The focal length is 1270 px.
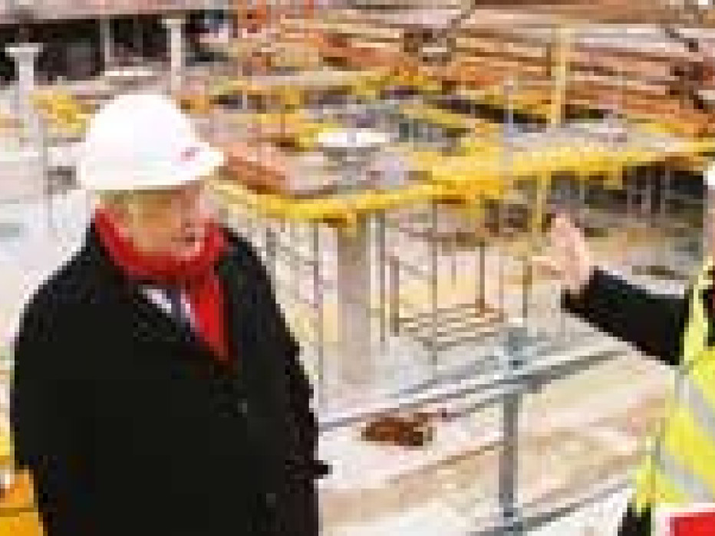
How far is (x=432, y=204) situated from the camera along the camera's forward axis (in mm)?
7840

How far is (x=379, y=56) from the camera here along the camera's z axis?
11.1 m

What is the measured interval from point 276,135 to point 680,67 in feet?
9.16

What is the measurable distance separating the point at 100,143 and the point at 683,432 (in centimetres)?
129

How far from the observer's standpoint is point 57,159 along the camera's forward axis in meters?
9.31

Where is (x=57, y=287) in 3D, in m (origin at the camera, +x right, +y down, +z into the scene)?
(-0.60, 0.04, 2.51)

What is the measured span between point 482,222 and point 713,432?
7.25 metres

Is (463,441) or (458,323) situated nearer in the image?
(463,441)

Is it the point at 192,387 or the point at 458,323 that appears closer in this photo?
the point at 192,387

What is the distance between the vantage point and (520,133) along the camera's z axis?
7822 mm

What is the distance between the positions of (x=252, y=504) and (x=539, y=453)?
13.6ft

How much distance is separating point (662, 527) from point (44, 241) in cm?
722

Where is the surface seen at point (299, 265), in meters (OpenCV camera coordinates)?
(-0.41, -0.02, 8.97)

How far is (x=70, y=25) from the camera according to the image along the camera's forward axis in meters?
19.5

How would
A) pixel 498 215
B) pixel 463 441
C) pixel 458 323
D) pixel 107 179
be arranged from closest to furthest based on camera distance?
pixel 107 179, pixel 463 441, pixel 458 323, pixel 498 215

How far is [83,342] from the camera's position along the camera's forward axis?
8.12 ft

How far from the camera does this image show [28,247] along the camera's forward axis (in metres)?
9.22

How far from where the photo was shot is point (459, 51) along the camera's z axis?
10.8 metres

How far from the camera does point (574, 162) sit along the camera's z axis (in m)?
6.87

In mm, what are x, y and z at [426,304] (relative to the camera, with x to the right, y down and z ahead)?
(467, 248, 8551)

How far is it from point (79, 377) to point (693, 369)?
1.21m

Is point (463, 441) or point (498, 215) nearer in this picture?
point (463, 441)

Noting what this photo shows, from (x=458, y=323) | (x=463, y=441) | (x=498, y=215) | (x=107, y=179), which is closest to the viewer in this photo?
(x=107, y=179)
